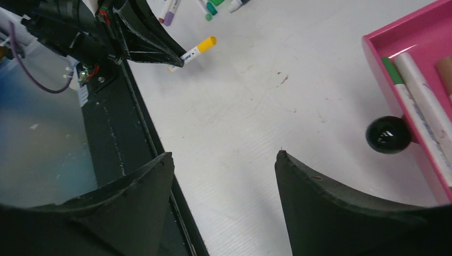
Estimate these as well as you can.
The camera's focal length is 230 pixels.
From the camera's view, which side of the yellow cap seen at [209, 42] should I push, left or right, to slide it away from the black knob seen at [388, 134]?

right

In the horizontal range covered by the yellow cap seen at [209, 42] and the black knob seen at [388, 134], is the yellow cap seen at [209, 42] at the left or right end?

left

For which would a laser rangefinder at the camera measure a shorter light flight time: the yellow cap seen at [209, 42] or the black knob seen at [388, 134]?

the black knob

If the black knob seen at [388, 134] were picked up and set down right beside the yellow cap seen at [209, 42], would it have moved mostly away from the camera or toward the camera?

away from the camera

